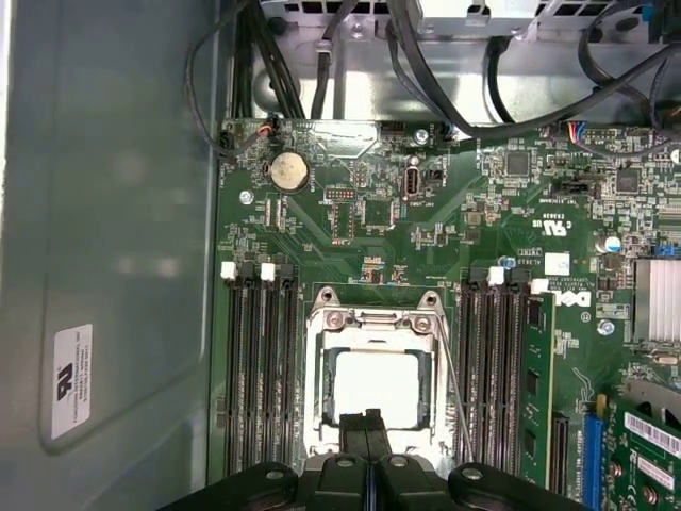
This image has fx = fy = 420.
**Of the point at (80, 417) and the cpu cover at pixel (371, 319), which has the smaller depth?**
The point at (80, 417).

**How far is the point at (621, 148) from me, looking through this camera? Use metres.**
0.223 m.

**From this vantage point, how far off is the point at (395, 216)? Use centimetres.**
22.8 cm.

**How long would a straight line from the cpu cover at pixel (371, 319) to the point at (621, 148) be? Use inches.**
6.4 in.

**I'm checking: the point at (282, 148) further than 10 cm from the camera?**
Yes.

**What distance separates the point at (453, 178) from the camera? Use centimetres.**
22.7 cm.

